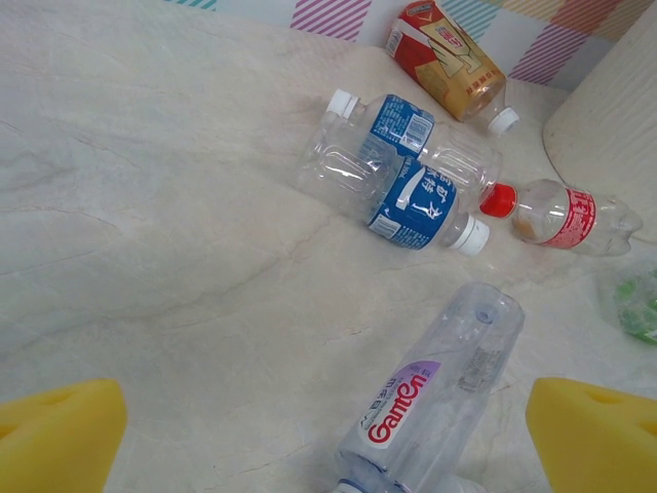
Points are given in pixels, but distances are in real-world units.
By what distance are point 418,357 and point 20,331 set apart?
0.727 feet

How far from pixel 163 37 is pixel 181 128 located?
12.3 centimetres

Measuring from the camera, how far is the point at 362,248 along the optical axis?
12.80 inches

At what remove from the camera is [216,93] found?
1.196 feet

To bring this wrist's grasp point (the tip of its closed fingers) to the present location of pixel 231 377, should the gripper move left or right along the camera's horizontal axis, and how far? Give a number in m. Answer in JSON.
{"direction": "left", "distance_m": 0.055}

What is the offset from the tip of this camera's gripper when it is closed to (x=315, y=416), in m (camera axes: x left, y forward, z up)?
(0.005, 0.150, -0.067)

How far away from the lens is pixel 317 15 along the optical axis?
1.555ft

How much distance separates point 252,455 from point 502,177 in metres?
0.384

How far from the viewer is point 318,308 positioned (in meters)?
0.282

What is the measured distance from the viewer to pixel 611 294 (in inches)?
15.87

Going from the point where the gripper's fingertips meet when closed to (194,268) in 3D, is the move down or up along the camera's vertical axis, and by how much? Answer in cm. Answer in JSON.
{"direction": "up", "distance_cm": 2.1}

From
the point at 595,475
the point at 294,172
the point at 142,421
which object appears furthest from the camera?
the point at 294,172

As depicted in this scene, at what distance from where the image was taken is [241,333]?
0.835 ft

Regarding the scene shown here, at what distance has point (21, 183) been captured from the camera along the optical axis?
0.258 meters

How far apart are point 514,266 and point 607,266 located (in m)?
0.132

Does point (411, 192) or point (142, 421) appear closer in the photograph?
point (142, 421)

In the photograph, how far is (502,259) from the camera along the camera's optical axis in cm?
37.5

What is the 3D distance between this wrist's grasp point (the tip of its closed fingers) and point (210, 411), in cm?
15.7

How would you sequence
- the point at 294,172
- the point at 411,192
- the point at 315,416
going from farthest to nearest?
1. the point at 294,172
2. the point at 411,192
3. the point at 315,416

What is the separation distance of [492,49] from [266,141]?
1.325 feet

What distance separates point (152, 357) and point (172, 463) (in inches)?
2.26

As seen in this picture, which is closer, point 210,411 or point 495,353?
point 210,411

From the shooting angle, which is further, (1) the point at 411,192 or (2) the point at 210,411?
(1) the point at 411,192

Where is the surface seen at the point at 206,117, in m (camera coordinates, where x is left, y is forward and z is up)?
(0.099, 0.344, 0.112)

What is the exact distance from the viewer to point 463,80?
43.9 cm

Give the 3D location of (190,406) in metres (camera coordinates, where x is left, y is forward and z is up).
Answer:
(0.073, 0.222, -0.088)

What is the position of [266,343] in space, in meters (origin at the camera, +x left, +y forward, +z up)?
(0.036, 0.256, -0.061)
